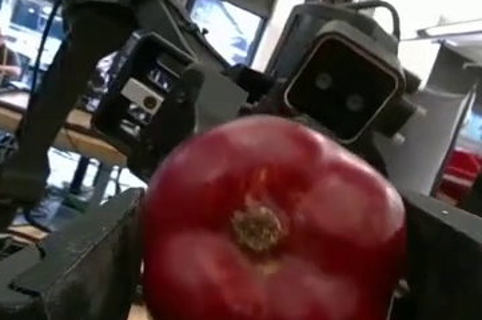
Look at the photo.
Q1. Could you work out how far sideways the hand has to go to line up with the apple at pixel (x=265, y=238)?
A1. Roughly 0.3 centimetres to the left for the apple at pixel (x=265, y=238).

